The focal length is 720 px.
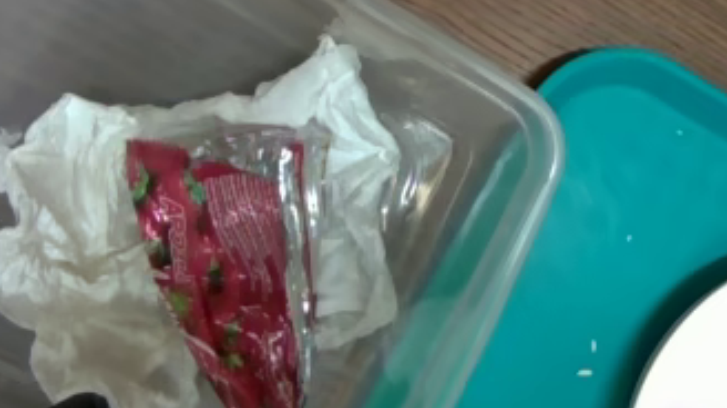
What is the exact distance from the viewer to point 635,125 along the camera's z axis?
306mm

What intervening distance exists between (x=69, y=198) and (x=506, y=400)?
0.191 meters

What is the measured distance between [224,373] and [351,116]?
10.1 cm

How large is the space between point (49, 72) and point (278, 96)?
101 mm

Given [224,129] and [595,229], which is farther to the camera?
[595,229]

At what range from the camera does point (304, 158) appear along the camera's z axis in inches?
10.17

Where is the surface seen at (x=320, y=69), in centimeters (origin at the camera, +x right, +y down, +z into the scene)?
(-1.4, -4.6, 25.1)

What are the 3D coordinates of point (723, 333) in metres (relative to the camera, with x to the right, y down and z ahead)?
(0.163, 0.059, 0.308)

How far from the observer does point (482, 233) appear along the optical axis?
295 mm

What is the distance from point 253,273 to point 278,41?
0.325ft

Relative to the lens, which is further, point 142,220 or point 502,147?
point 502,147

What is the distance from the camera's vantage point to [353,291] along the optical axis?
27.4 centimetres

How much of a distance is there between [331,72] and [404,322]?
0.358 ft

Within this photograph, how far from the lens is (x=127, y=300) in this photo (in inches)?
10.84

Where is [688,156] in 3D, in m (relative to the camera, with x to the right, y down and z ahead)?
(0.147, -0.021, 0.309)

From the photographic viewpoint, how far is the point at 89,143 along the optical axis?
0.257 metres

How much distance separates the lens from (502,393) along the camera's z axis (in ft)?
1.026

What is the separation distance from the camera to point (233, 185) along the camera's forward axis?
24.5 centimetres

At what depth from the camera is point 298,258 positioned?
0.258 meters

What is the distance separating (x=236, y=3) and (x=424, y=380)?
0.171m

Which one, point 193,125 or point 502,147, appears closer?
point 193,125
